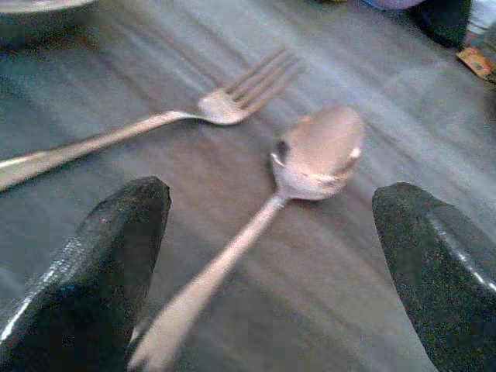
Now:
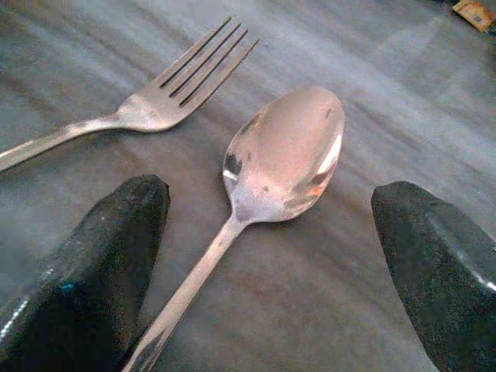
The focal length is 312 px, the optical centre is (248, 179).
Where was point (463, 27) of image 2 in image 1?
[465, 73]
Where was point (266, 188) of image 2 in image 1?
[304, 175]
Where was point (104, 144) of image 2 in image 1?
[187, 129]
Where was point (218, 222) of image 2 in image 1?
[266, 195]
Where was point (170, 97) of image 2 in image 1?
[234, 101]
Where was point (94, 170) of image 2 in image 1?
[182, 146]
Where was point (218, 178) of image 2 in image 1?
[268, 164]
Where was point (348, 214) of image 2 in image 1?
[360, 205]
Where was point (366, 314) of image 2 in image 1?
[369, 274]
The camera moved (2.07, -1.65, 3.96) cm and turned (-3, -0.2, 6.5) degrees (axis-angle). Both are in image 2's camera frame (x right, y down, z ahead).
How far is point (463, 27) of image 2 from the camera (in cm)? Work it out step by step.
In image 1: (465, 73)
Lens distortion: small
With the camera's turn undone = (465, 73) rotated by (3, 0.2, -6.5) degrees = (457, 29)
Shift in x = 457 - 463 = -6 px, too small to triangulate
Depth ≈ 35.5 cm
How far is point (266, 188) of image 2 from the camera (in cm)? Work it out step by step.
In image 1: (304, 175)
Lens distortion: small
With the camera's turn undone = (304, 175) rotated by (3, 0.2, -6.5) degrees = (304, 152)
Shift in x = 304 - 266 = 38 px
Pixels from centre = 304 - 248 = 56 px
Depth = (focal length · move right - pixels from centre · move ahead) / shift = (312 · 2.07 - 56 · 3.96) / 38 = (645.84 - 221.76) / 38 = 424.08 / 38 = 11.2 cm
